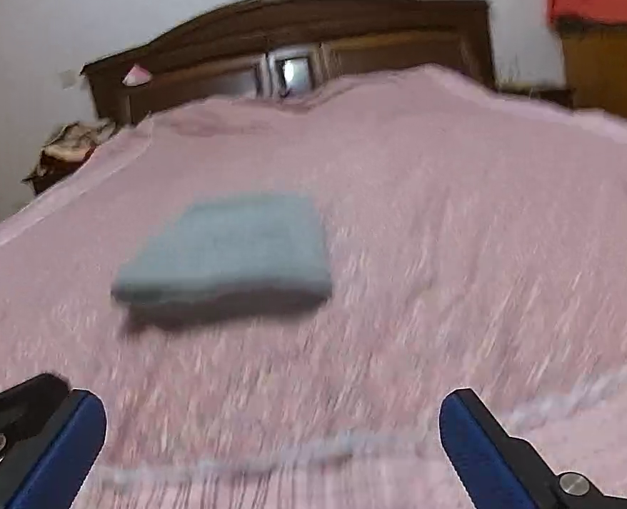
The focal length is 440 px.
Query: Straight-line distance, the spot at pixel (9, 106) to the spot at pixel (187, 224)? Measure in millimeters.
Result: 2353
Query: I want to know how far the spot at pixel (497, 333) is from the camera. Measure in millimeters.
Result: 252
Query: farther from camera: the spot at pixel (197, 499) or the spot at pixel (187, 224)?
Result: spot at pixel (187, 224)
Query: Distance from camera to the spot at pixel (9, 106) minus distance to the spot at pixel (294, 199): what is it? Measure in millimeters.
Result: 1491
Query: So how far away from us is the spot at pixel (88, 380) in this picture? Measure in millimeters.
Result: 271
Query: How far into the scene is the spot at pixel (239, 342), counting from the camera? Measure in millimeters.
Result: 291
